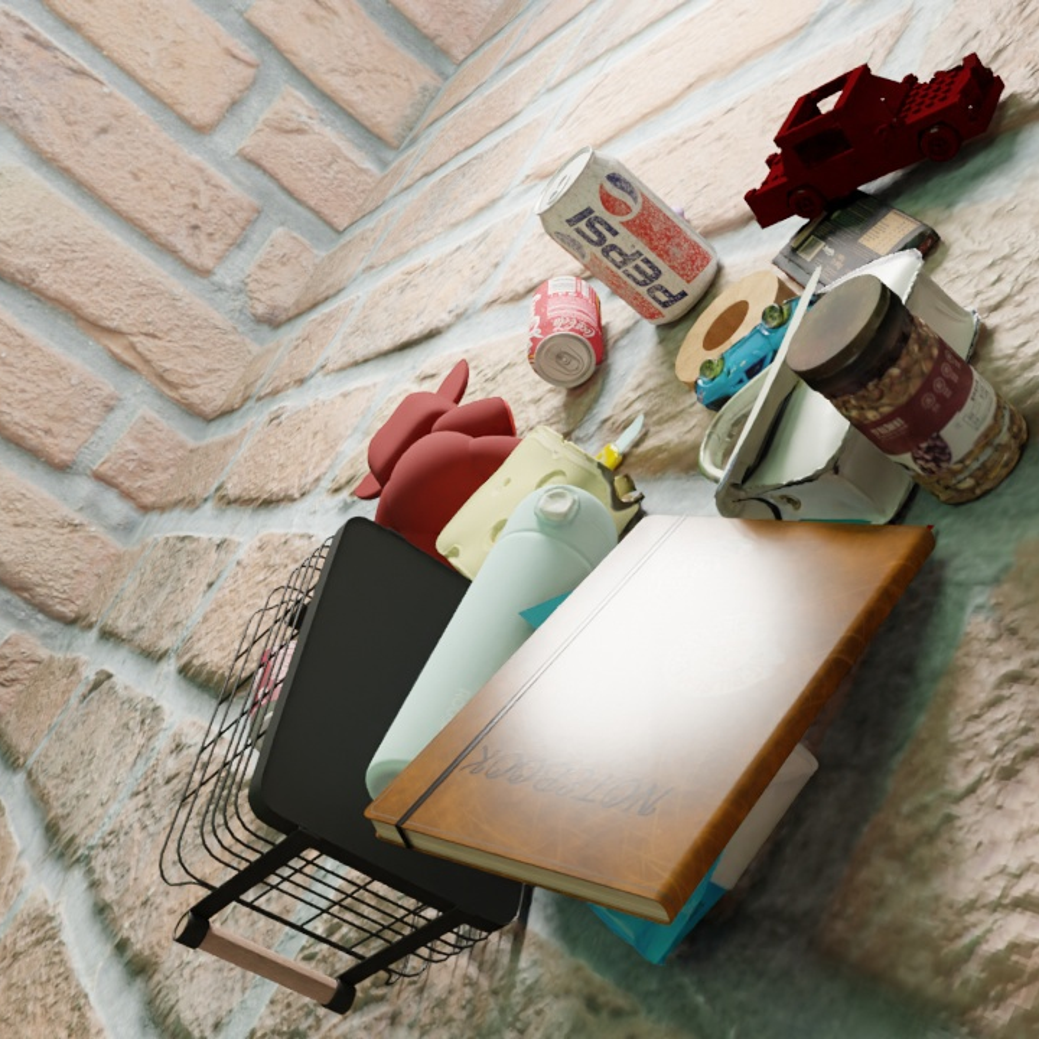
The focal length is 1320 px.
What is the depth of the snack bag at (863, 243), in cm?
85.0
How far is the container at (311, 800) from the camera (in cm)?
76.9
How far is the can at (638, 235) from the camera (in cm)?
102.8
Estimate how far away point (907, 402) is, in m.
0.582
